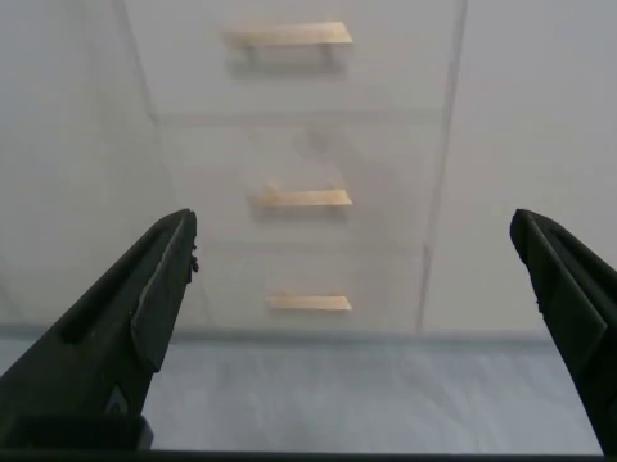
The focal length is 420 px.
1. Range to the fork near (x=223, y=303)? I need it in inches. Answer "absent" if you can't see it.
absent
2. Measure the spot at (x=327, y=234) to the spot at (x=526, y=306), straight line. I need it in inches.
15.7 in
3. Check whether the camera can see a gold handle.
Yes
4. Tell me the distance between the camera and the spot at (x=370, y=433). I need it in inches.
31.2 in
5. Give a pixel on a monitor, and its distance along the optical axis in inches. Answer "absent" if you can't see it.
absent
